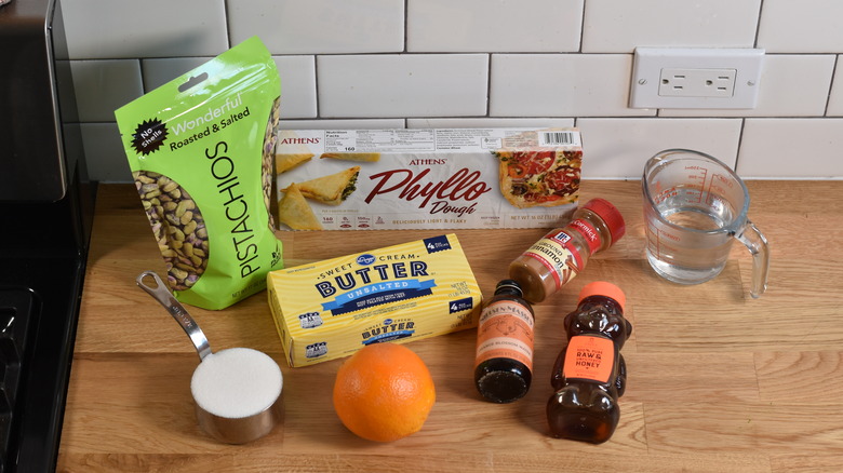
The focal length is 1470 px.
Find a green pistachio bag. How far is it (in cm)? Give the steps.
Location: (210, 174)
Edges: (210, 62), (210, 308)
Size in pixels = 308 - 62 = 246 px
Physical size ≈ 18.5 cm
Distance from the camera = focal length × physical size / size in pixels = 1470 × 18.5 / 246 = 110.5 cm
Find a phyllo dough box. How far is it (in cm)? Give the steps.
Location: (427, 178)
Edges: (276, 183), (578, 176)
Size in pixels = √((578 - 276)² + (183 - 176)²) = 302 px
Physical size ≈ 24.3 cm
Distance from the camera = focal length × physical size / size in pixels = 1470 × 24.3 / 302 = 118.3 cm
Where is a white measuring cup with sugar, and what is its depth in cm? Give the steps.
Location: (226, 379)
Edges: (146, 271), (267, 433)
Size in pixels = √((267 - 146)² + (433 - 271)²) = 202 px
Physical size ≈ 14.3 cm
Distance from the camera = focal length × physical size / size in pixels = 1470 × 14.3 / 202 = 104.1 cm
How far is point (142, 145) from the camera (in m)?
1.062
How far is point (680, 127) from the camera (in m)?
1.240
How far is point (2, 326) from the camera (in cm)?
107.5
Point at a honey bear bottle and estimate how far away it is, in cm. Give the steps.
Location: (590, 367)
Edges: (577, 438), (605, 283)
Size in pixels = √((605 - 577)² + (438 - 283)²) = 158 px
Physical size ≈ 11.3 cm
Distance from the camera = focal length × physical size / size in pixels = 1470 × 11.3 / 158 = 105.1 cm
